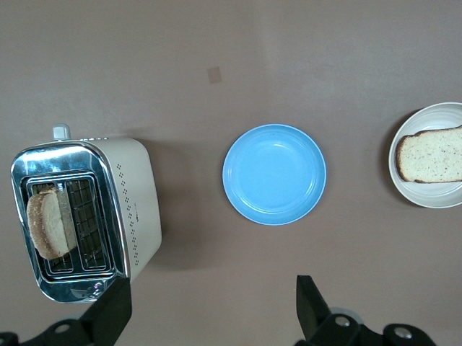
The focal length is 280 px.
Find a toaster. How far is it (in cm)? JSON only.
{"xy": [138, 209], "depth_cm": 46.9}
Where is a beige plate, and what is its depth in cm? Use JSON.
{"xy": [433, 194], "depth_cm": 54.2}
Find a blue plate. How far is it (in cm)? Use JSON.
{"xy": [273, 174], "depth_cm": 55.6}
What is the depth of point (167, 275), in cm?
61.4
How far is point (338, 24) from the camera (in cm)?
51.3
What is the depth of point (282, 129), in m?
0.533
